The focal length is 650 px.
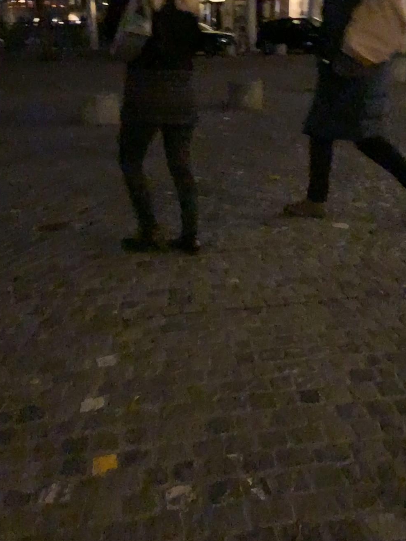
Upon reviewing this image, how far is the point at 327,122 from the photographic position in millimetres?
3764

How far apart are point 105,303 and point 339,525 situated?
5.45 feet

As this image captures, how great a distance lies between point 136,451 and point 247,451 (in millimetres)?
336

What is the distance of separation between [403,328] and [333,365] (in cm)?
43

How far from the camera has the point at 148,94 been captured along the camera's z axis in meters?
3.24

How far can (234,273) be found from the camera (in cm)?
330

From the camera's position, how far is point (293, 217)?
13.5ft

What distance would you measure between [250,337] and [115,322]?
2.01 feet

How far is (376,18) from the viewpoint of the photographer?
338 cm

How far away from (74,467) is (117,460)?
0.13m

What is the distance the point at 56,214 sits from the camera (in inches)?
179

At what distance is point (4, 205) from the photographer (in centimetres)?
492

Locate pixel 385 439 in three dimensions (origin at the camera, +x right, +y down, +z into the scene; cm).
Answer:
(54, 50, 197)

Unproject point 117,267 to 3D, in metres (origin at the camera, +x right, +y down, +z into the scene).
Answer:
(-0.45, -0.02, 3.48)

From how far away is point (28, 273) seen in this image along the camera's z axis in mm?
3497

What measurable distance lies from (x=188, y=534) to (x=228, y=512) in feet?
0.41

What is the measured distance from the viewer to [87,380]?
2.41 metres

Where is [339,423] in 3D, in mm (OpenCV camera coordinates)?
(425, 479, 2058)
